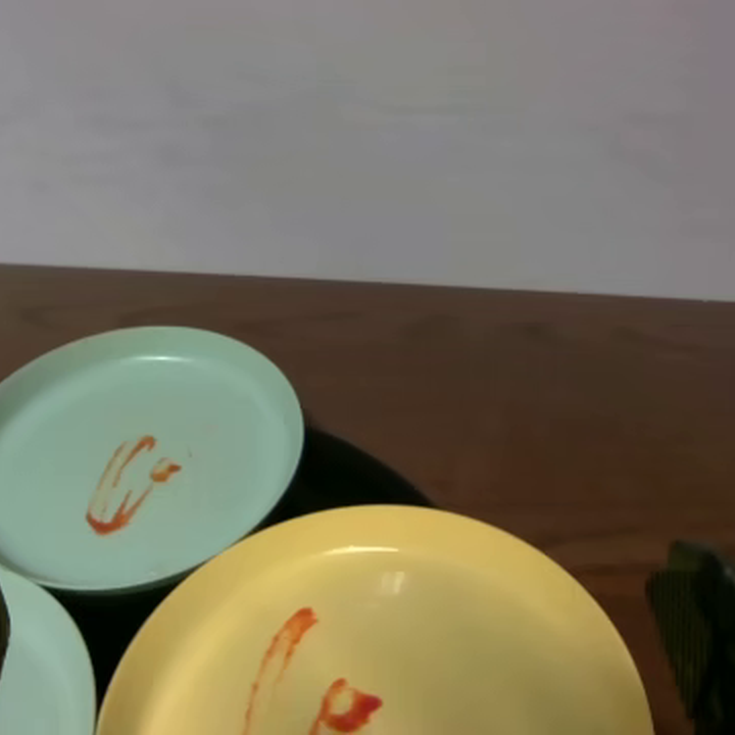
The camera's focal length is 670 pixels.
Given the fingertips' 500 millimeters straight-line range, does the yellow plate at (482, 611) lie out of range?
no
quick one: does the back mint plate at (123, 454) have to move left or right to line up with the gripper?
right
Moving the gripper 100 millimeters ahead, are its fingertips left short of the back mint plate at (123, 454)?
yes
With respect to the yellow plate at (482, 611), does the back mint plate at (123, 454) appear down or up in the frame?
up
